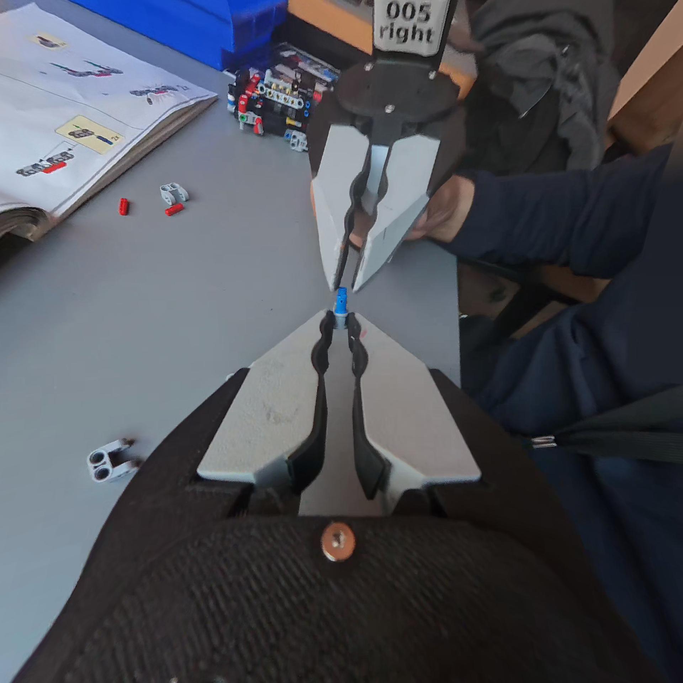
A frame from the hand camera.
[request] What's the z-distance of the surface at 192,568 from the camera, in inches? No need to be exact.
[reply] 2
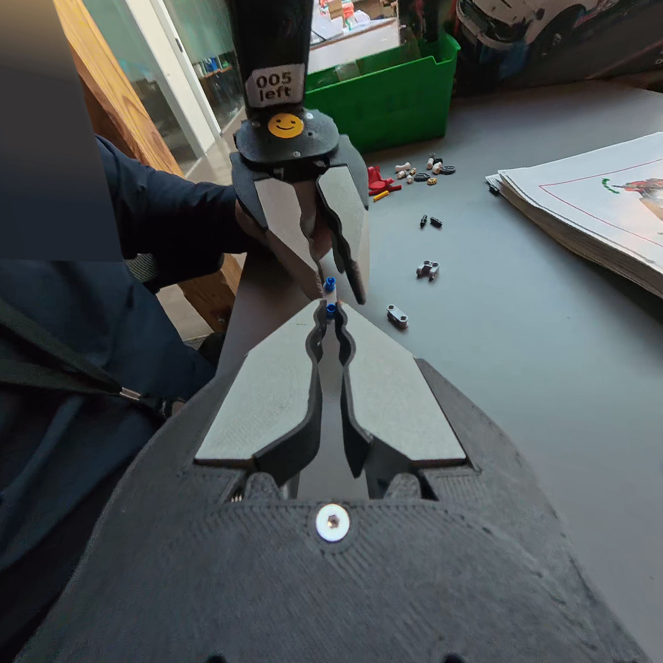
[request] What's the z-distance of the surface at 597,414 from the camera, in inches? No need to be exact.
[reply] 6
